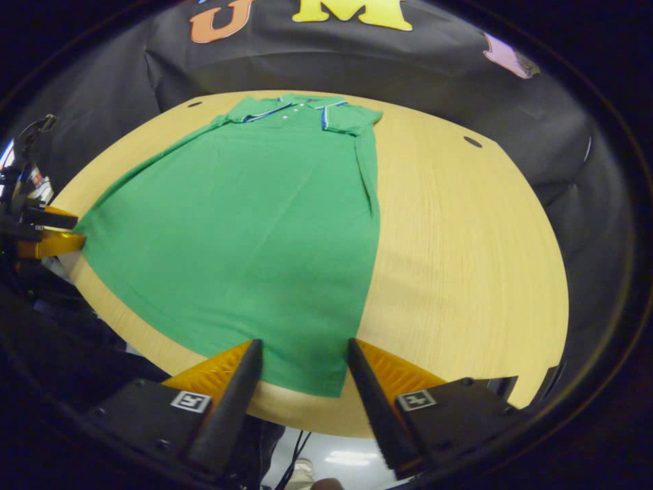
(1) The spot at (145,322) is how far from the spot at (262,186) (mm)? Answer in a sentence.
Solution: A straight line from the spot at (262,186) to the spot at (145,322) would be 202 millimetres long.
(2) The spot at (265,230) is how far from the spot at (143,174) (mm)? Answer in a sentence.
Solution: A straight line from the spot at (143,174) to the spot at (265,230) would be 262 millimetres long.
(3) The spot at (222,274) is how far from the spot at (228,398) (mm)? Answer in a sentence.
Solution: A straight line from the spot at (228,398) to the spot at (222,274) would be 123 millimetres long.
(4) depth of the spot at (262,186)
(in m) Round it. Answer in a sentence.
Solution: The distance between the lens and the spot at (262,186) is 0.23 metres.
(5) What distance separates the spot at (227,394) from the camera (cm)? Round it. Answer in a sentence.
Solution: The camera sees the spot at (227,394) at a depth of 6 centimetres.
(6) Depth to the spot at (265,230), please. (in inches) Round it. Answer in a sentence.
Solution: The distance from the camera to the spot at (265,230) is 8 inches.
